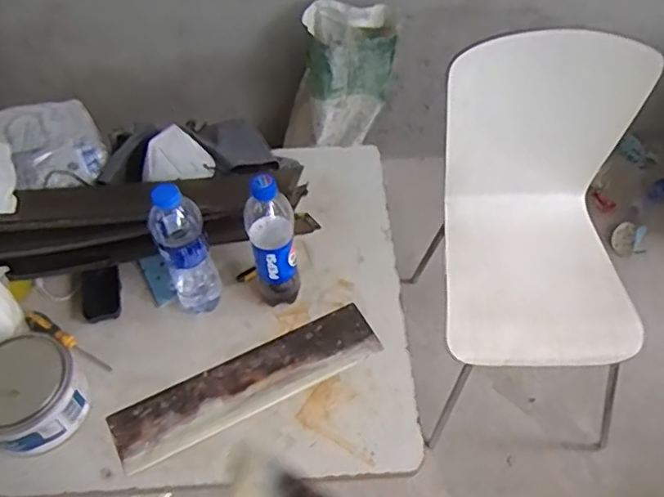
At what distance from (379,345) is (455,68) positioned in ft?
1.86

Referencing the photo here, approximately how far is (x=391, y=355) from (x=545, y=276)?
1.579 ft

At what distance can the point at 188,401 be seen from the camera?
765mm

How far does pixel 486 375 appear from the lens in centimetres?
150.9

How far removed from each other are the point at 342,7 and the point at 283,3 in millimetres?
188

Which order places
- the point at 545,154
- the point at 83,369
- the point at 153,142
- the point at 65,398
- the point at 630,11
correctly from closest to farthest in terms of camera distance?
the point at 65,398 → the point at 83,369 → the point at 153,142 → the point at 545,154 → the point at 630,11

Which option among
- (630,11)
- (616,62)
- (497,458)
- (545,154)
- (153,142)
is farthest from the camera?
(630,11)

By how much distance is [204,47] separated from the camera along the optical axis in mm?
1720

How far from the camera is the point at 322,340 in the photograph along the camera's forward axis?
2.682 ft

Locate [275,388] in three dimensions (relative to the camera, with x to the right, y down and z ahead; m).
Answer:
(-0.074, 0.185, 0.774)

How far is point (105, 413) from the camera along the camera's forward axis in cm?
75.9

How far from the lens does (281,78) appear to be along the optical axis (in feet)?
5.87

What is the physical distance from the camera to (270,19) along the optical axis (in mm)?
1620

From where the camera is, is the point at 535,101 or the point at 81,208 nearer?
the point at 81,208

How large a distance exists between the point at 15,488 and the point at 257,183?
467 mm

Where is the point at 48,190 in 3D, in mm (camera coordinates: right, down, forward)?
(-426, -87, 881)

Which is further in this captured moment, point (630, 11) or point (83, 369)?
point (630, 11)

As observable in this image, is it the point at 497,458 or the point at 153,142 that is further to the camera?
the point at 497,458

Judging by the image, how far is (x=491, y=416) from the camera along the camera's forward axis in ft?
4.75

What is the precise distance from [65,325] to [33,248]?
0.12 metres

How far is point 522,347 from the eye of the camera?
113.8 centimetres

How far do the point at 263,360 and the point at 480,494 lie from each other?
795mm

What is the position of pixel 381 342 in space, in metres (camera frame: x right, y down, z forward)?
(0.068, 0.129, 0.809)
